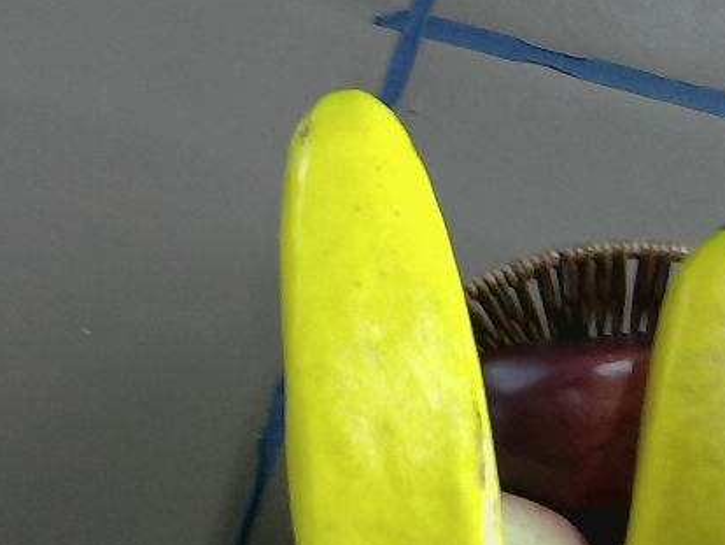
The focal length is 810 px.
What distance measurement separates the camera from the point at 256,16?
368mm

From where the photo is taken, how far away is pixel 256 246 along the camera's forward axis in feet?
1.158

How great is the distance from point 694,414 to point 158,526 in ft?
0.733

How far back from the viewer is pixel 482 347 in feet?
1.014

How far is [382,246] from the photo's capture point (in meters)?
0.141

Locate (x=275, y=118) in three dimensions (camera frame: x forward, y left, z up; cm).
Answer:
(36.0, 3.8, 6.8)

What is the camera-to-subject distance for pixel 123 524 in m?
0.343

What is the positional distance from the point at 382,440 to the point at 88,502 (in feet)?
0.859

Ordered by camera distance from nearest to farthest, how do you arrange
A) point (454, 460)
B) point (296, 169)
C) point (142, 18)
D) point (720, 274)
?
point (454, 460), point (296, 169), point (720, 274), point (142, 18)

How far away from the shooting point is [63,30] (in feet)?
1.243

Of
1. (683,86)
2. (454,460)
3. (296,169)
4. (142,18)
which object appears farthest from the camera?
(142,18)

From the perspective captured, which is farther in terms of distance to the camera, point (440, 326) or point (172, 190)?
point (172, 190)

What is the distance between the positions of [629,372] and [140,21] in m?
0.264

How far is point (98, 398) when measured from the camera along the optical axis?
353mm

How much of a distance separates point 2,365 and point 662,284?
0.922 ft

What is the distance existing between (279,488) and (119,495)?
7.1 centimetres

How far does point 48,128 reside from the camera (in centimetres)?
37.3

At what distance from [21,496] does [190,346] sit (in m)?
0.101

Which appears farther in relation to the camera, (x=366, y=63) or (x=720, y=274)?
(x=366, y=63)

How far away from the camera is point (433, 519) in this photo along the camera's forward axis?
12.5 centimetres

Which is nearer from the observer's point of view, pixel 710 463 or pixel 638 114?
pixel 710 463

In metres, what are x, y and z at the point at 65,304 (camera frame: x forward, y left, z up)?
(0.360, 0.134, -0.014)

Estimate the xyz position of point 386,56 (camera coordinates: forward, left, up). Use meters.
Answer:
(0.358, -0.010, 0.094)
